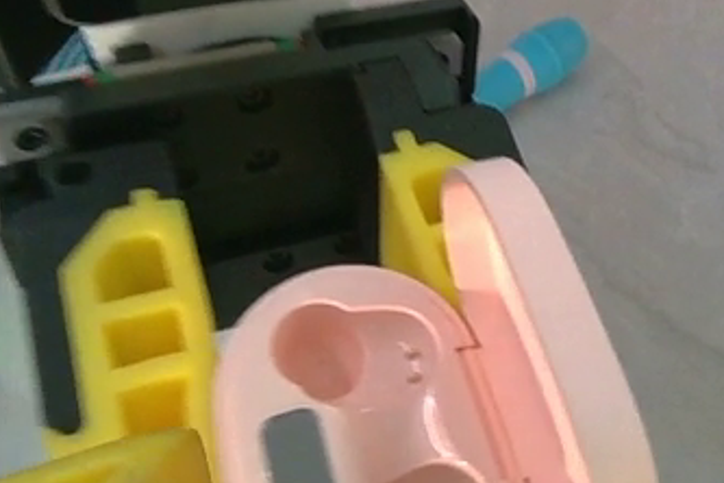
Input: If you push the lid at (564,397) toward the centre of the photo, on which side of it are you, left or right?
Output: right
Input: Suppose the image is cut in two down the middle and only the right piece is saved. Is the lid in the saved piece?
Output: yes
